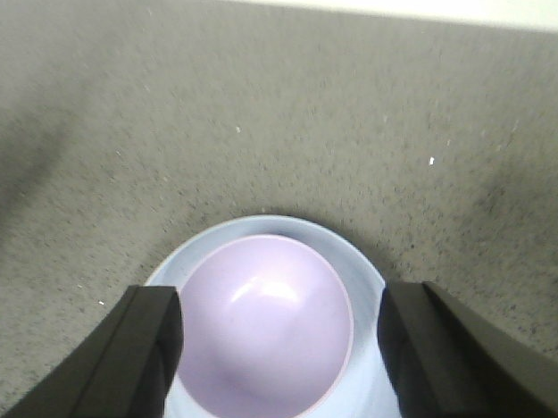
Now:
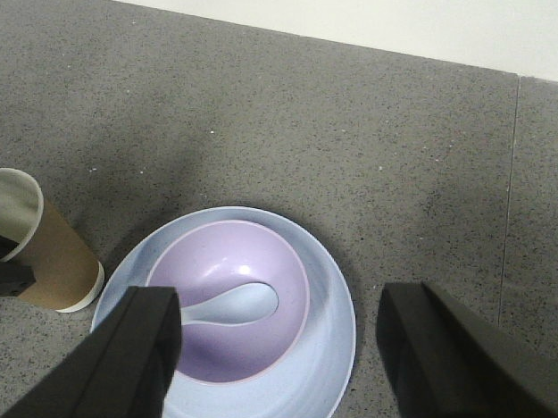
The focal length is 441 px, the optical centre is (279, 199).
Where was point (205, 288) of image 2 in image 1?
[238, 310]
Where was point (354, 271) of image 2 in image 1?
hidden
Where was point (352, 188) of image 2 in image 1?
[398, 187]
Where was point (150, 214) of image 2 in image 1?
[176, 226]
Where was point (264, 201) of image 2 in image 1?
[299, 206]
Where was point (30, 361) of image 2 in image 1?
hidden
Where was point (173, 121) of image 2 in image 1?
[196, 120]
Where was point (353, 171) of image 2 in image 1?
[399, 166]
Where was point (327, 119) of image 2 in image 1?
[366, 106]
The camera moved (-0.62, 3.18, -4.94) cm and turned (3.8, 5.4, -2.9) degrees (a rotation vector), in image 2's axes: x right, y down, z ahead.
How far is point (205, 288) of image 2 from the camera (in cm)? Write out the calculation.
Match in image 1: (238, 310)
Lens distortion: small
Corrected for the turn = (238, 310) rotated by (-3.8, -5.4, 2.9) degrees = (188, 340)
Shift in y = 340 - 288 = 52 px
Pixels from centre = 340 - 199 = 141 px
Depth = (focal length · move down - pixels from centre · move ahead) / shift = (441 · 3.18 - 141 · (-4.94)) / 52 = (1402.38 - (-696.54)) / 52 = 2098.92 / 52 = 40.4 cm
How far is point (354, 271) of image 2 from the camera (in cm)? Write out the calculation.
Match in image 1: hidden, so can't triangulate
Depth ≈ 42.0 cm
